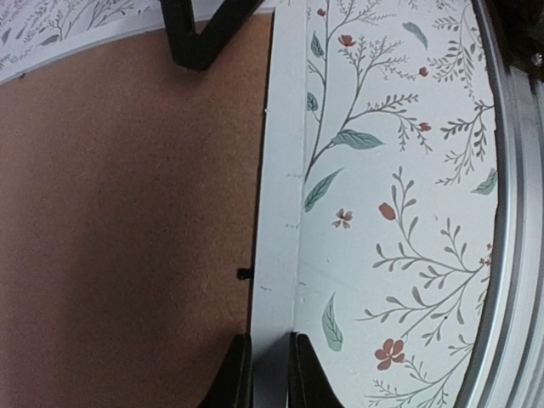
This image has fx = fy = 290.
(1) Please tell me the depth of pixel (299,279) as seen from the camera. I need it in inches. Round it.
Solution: 6in.
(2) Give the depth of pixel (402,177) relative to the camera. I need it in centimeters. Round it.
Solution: 15cm.
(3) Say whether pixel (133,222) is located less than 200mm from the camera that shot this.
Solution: Yes.
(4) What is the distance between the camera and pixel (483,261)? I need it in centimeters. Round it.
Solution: 14cm.
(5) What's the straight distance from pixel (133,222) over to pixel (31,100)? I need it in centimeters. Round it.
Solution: 15cm.
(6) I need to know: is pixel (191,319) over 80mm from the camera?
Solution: Yes.
